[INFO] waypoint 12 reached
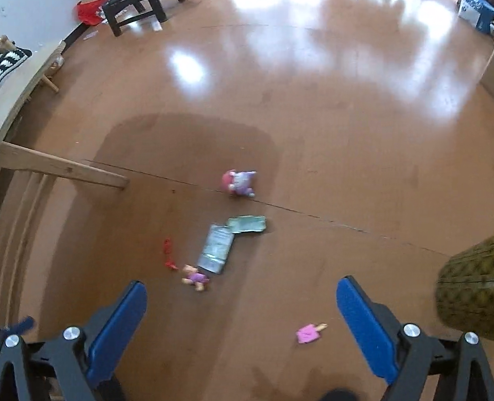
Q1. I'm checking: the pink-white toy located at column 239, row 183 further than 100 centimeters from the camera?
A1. No.

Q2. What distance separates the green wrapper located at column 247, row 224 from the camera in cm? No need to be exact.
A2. 54

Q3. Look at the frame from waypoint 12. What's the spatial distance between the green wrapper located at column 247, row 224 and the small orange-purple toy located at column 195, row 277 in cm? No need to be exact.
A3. 17

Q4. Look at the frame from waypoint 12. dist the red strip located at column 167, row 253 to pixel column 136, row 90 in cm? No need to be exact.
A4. 68

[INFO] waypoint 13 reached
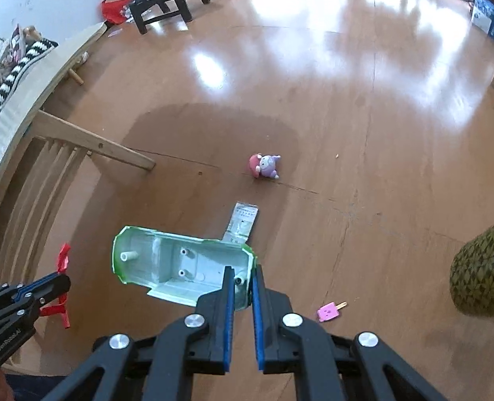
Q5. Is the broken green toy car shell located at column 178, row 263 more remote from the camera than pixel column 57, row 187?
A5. No.

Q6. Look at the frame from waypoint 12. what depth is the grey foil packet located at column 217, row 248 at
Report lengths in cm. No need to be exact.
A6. 53

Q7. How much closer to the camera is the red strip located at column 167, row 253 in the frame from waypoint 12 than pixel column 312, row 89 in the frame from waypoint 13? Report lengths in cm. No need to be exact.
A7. 13

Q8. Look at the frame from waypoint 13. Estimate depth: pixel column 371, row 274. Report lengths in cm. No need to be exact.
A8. 46

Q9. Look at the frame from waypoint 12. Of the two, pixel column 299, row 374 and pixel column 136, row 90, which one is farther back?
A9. pixel column 136, row 90

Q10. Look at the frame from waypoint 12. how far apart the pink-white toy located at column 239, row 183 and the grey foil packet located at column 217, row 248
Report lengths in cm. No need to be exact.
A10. 15

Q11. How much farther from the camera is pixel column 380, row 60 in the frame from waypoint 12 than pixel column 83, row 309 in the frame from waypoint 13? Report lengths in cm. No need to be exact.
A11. 10

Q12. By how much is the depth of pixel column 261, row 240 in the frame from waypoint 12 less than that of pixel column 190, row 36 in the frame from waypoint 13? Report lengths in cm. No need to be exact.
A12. 52

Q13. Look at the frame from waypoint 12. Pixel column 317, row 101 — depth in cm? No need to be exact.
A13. 64

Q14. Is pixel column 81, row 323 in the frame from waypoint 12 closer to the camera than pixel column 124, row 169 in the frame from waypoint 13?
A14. Yes.

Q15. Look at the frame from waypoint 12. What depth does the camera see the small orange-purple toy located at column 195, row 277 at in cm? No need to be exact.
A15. 51

